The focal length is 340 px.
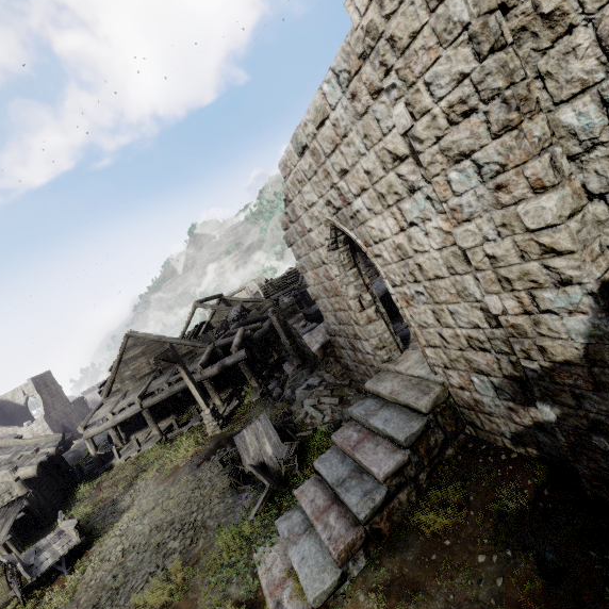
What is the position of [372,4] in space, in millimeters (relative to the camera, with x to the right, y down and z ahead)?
(745, -3304, 3651)

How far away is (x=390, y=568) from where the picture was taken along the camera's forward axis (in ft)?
19.8

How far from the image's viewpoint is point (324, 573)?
6300 mm

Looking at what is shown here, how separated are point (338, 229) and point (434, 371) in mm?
3825

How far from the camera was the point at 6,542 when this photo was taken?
48.3 feet

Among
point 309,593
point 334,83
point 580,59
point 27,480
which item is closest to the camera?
point 580,59

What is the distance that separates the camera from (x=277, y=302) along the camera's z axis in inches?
1439

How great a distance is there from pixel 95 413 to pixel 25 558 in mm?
10021

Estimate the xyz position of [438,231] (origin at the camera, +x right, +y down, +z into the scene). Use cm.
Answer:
(202, -111, 510)

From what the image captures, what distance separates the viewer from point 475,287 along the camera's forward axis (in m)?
5.06

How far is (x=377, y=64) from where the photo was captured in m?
4.00

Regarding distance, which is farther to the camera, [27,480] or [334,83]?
[27,480]

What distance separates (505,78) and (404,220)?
2698mm

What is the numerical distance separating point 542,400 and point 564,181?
9.66 feet

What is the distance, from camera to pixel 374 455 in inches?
284

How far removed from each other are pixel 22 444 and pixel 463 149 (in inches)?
1087

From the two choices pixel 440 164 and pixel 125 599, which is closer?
pixel 440 164

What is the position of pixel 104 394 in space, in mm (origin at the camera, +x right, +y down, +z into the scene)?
(-13177, 5905, 22771)

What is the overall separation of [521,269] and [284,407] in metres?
12.2

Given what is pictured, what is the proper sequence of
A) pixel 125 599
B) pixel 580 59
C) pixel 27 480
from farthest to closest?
pixel 27 480 > pixel 125 599 > pixel 580 59

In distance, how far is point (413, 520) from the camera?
21.3 feet

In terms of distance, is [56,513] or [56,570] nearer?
[56,570]

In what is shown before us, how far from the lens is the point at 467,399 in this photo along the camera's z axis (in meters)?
6.75
